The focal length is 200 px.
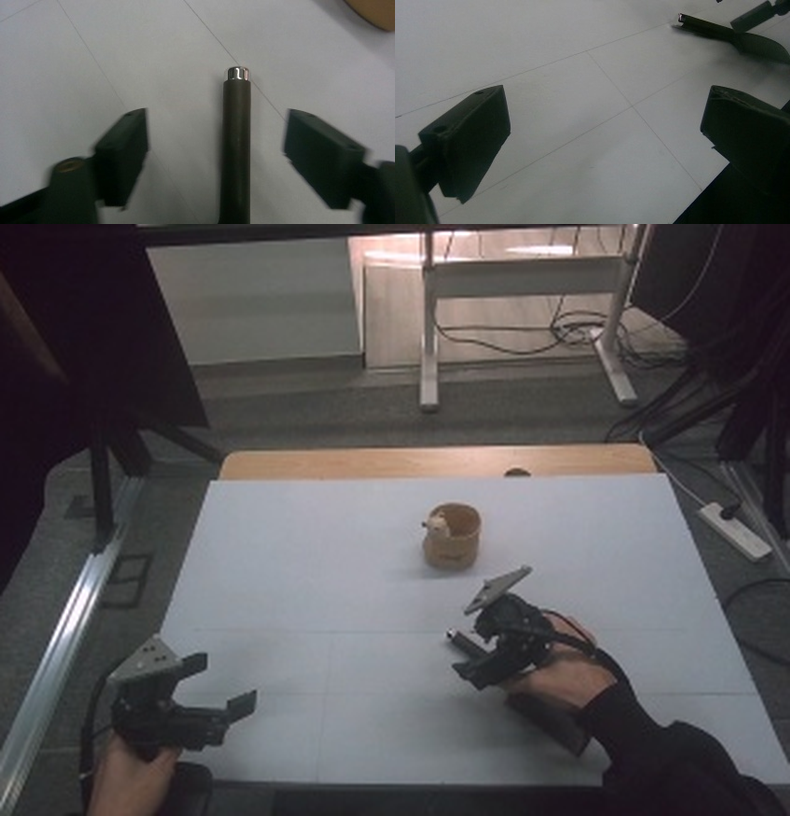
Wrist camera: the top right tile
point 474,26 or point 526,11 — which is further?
point 526,11

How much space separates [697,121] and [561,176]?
167 millimetres

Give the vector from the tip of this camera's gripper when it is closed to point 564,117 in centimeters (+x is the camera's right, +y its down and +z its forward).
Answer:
(-3.3, 1.0, 9.3)

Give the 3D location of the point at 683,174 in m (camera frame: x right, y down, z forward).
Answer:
(0.089, 0.061, 0.198)

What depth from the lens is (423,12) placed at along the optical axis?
23.0cm

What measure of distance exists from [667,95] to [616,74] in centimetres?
6.8

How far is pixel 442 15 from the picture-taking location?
234 mm

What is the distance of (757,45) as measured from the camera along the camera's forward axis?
34.3 centimetres

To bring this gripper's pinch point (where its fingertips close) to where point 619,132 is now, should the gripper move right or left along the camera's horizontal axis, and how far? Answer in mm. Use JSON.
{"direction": "right", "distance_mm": 23}

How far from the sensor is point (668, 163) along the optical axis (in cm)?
20.0

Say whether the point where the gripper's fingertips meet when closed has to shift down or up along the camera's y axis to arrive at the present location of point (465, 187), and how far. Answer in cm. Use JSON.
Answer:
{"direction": "down", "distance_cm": 2.8}

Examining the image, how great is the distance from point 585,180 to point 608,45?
0.585 ft

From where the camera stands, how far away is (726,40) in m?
0.335

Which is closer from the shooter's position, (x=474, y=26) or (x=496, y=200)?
(x=496, y=200)

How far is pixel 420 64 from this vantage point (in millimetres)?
196

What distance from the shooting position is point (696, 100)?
0.826ft

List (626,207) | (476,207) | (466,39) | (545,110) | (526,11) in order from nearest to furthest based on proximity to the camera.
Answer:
1. (476,207)
2. (626,207)
3. (545,110)
4. (466,39)
5. (526,11)

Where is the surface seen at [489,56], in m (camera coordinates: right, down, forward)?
(-0.112, -0.060, 0.219)

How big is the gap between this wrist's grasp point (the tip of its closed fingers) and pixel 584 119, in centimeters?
9.9

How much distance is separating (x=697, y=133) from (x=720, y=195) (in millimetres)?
65

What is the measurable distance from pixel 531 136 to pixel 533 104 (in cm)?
3.3

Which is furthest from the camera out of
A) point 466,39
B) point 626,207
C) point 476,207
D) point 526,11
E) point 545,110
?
point 526,11

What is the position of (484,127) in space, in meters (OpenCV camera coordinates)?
(-0.039, 0.005, 0.071)

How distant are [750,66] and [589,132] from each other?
288mm

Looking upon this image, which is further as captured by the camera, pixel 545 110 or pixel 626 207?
pixel 545 110

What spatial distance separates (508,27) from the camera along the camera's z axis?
9.73 inches

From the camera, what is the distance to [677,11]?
35.0 centimetres
